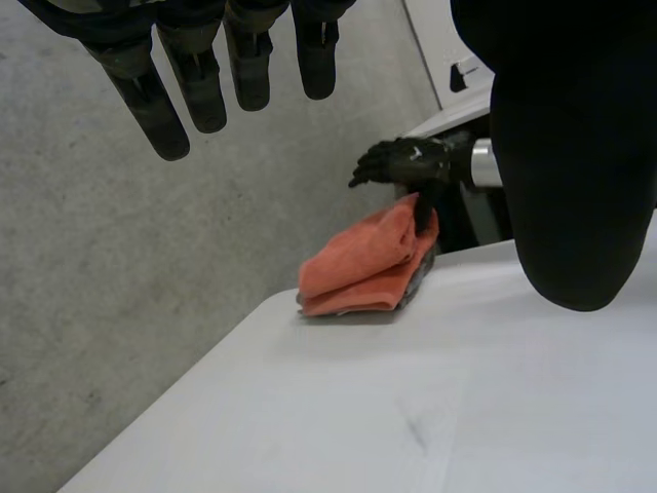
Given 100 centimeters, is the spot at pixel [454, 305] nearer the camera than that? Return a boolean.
True
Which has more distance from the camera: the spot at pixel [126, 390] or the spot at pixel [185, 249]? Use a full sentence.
Of the spot at pixel [185, 249] and the spot at pixel [126, 390], the more remote from the camera is the spot at pixel [185, 249].
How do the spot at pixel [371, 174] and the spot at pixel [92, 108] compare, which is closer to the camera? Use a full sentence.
Of the spot at pixel [371, 174] and the spot at pixel [92, 108], nearest the camera position is the spot at pixel [371, 174].
